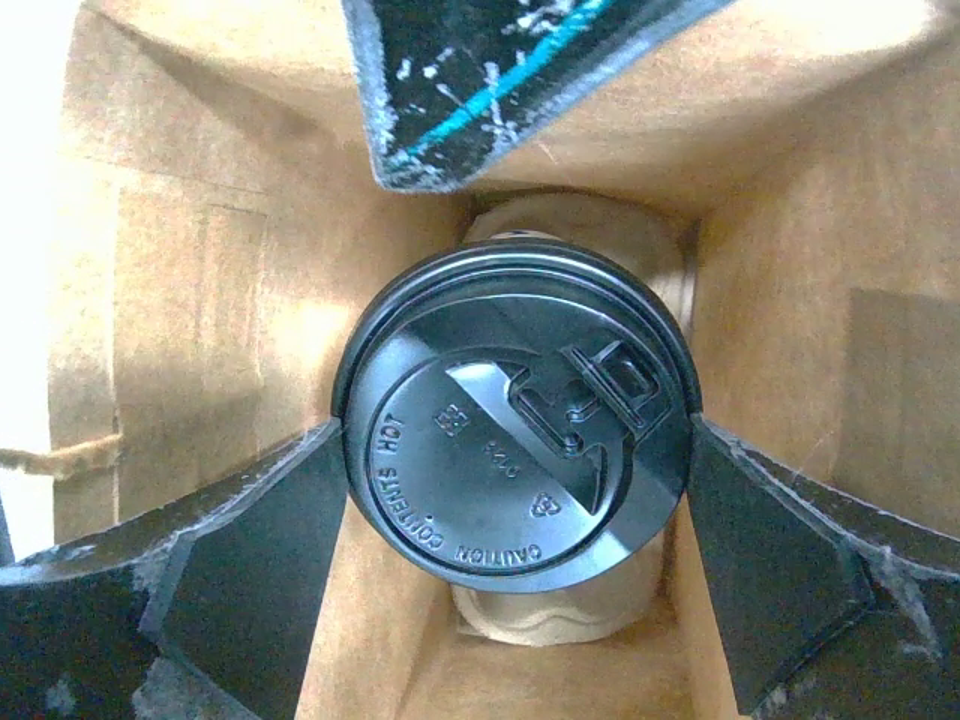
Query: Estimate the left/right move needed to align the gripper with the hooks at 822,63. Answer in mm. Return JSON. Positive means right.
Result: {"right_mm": null}
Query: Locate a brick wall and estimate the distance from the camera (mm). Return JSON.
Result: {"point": null, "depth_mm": null}
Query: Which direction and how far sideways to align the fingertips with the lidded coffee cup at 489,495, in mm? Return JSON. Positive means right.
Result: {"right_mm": -6}
